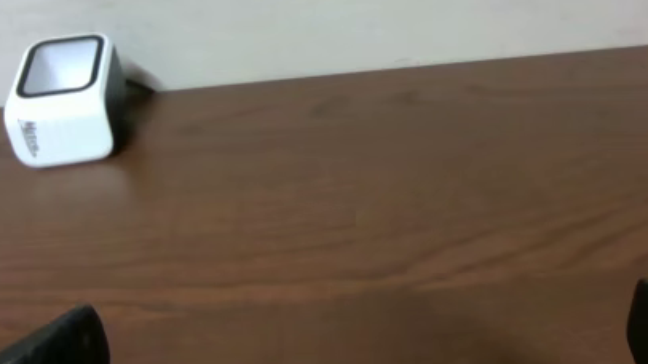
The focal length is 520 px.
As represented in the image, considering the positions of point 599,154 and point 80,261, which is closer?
point 80,261

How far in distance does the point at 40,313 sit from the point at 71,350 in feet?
0.941

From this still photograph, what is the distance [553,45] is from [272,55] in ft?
1.075

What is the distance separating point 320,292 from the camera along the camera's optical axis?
12.74 inches

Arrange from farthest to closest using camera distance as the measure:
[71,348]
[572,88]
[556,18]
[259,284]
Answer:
1. [556,18]
2. [572,88]
3. [259,284]
4. [71,348]

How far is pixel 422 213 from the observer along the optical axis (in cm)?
37.6

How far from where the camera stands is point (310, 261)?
34.8cm

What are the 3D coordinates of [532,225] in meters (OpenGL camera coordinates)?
(0.144, -0.030, -0.351)

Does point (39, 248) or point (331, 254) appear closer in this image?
point (331, 254)

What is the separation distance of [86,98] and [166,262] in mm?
188

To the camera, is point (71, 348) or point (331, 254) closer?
point (71, 348)

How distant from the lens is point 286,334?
0.302 meters

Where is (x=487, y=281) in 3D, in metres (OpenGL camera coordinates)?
(0.100, -0.061, -0.315)

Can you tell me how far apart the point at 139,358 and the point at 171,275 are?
6.3cm

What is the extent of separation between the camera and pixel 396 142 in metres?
0.460

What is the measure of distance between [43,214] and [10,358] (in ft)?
1.285

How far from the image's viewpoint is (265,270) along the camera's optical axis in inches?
13.59

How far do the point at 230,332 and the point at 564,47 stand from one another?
1.642ft

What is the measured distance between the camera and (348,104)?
53.4cm

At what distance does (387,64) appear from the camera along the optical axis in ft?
1.949

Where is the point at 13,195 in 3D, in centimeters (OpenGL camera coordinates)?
(-26.4, -1.1, -45.6)

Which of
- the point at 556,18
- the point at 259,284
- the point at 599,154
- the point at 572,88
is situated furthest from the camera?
the point at 556,18

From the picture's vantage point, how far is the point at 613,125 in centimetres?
44.9
